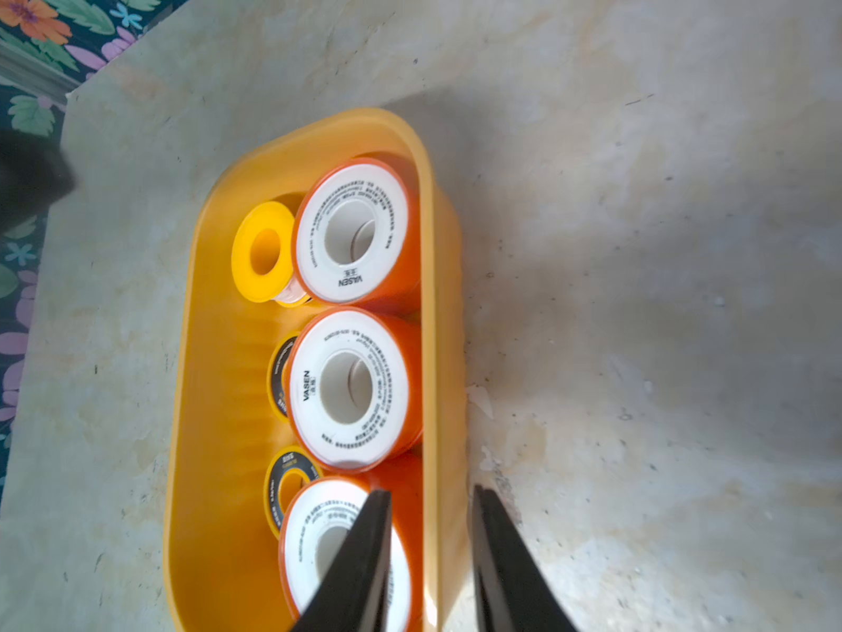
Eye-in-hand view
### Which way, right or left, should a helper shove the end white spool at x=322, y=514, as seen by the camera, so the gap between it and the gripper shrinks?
right

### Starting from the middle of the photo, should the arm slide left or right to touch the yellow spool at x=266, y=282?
left

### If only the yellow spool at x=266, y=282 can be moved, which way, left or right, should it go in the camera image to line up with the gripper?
right

